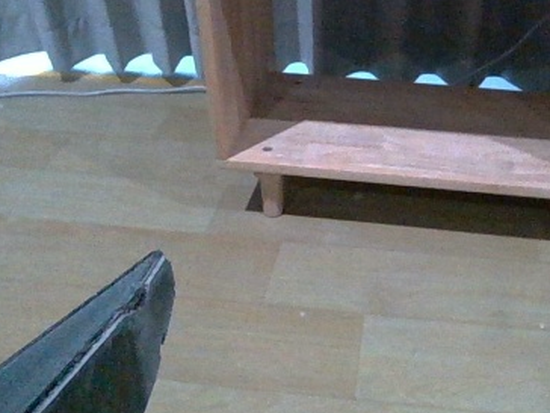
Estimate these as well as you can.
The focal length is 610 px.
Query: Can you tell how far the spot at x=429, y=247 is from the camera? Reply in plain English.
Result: Relative to the camera, the spot at x=429, y=247 sits at a depth of 0.895m.
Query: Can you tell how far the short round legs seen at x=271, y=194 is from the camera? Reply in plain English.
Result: Relative to the camera, the short round legs seen at x=271, y=194 sits at a depth of 0.931m.
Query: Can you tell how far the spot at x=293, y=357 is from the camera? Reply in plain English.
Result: Relative to the camera, the spot at x=293, y=357 sits at a depth of 0.769m.
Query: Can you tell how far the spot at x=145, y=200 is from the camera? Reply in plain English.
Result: Relative to the camera, the spot at x=145, y=200 sits at a depth of 1.020m.
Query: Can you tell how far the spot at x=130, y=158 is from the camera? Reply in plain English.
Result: Relative to the camera, the spot at x=130, y=158 sits at a depth of 1.116m.
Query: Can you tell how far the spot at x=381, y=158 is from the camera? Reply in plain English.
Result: Relative to the camera, the spot at x=381, y=158 sits at a depth of 0.865m.
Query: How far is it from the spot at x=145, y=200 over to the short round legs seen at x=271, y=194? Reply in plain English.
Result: The estimated distance from the short round legs seen at x=271, y=194 to the spot at x=145, y=200 is 0.222m.
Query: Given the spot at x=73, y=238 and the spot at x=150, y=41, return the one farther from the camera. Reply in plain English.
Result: Comparing how far the spot at x=73, y=238 and the spot at x=150, y=41 are from the camera, the farther is the spot at x=150, y=41.
